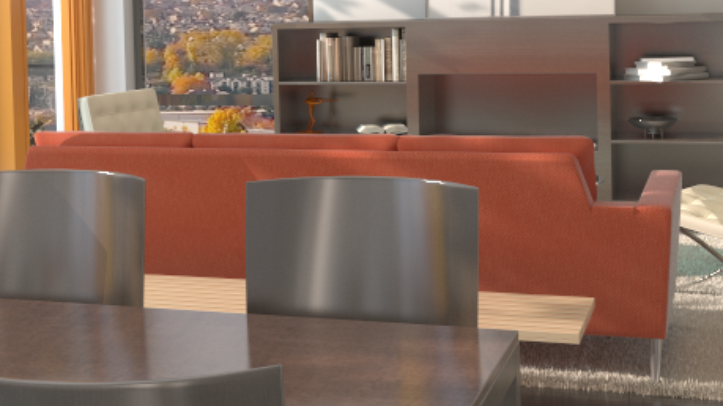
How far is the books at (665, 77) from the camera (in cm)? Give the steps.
Edge pixels: (624, 74), (708, 74)
Actual size: about 51.6 cm
Size in pixels = 708 - 624 = 84 px
Focal length: about 1400 px
Distance from the camera = focal length * actual size / size in pixels = 1400 * 51.6 / 84 = 860.0 cm
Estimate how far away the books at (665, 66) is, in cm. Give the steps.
Edge pixels: (635, 66), (695, 65)
Actual size: about 36.7 cm
Size in pixels = sqrt((695 - 635)^2 + (66 - 65)^2) = 60 px
Distance from the camera = focal length * actual size / size in pixels = 1400 * 36.7 / 60 = 856.3 cm
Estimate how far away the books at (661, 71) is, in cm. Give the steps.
Edge pixels: (624, 72), (708, 72)
Actual size: about 51.5 cm
Size in pixels = 708 - 624 = 84 px
Distance from the camera = focal length * actual size / size in pixels = 1400 * 51.5 / 84 = 858.3 cm
